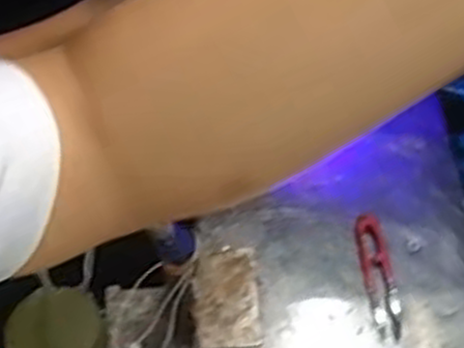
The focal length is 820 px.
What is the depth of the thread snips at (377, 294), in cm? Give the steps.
Edges: (367, 213), (396, 341)
True size ≈ 10.6 cm
Size in the image = √((396 − 367)² + (341 − 213)²) = 131 px
Depth = focal length × true size ÷ size in the image = 820 × 10.6 ÷ 131 = 66.4 cm
